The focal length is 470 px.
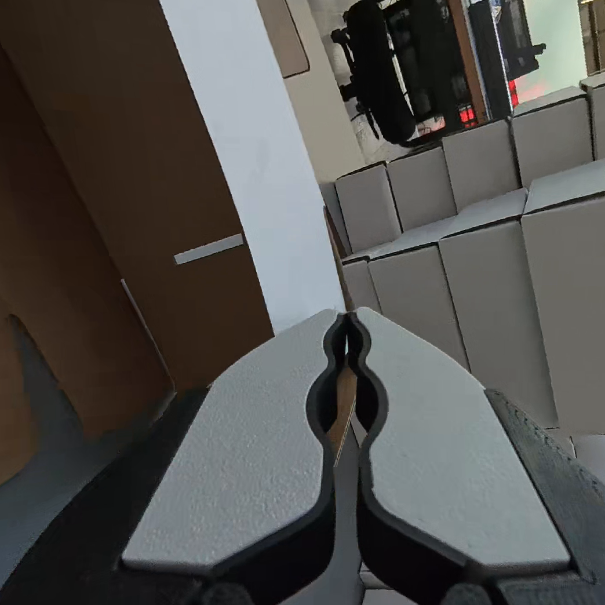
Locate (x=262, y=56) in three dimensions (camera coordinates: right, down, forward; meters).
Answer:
(-0.010, -0.069, 0.143)

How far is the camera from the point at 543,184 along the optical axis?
1.020ft

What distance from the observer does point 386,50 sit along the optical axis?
182.9 centimetres

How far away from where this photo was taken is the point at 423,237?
344mm

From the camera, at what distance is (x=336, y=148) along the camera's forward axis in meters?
0.492

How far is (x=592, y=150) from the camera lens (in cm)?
34.4

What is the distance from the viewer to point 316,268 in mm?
146

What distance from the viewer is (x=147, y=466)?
7.9 cm

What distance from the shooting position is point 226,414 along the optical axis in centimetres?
8.9

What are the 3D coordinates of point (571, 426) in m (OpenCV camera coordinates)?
(0.179, 0.083, 0.287)

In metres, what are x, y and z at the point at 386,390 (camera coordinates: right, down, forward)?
(0.018, 0.018, 0.093)

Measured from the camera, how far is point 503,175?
38.0 cm
